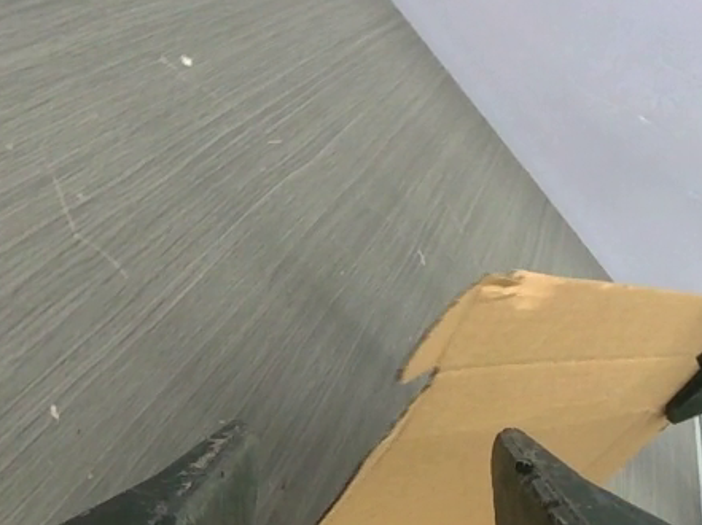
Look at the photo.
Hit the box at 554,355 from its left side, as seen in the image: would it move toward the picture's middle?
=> No.
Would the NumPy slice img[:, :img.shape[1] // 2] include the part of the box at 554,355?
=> No.
